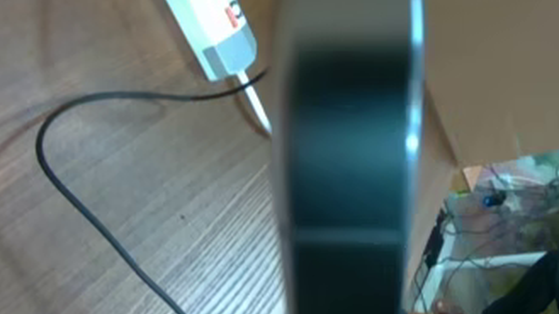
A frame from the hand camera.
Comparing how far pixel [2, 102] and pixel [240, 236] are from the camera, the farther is pixel [240, 236].
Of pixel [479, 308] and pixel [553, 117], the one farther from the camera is pixel [479, 308].
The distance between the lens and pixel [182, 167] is 0.458 meters.
